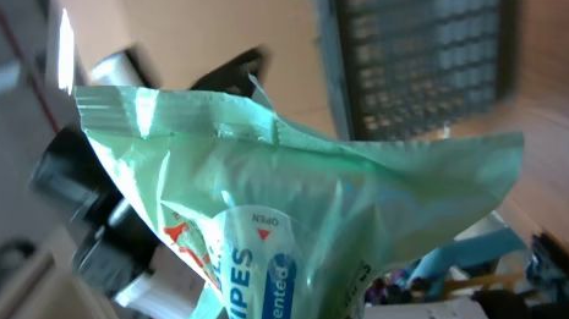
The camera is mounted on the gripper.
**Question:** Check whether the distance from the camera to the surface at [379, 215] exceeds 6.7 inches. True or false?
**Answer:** false

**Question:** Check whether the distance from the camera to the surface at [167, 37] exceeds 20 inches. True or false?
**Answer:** true

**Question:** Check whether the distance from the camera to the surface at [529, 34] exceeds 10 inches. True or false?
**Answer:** true

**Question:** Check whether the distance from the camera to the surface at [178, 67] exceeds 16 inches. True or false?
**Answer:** true

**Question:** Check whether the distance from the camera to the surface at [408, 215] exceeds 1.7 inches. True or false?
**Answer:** true

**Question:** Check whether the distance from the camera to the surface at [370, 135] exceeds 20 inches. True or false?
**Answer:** true

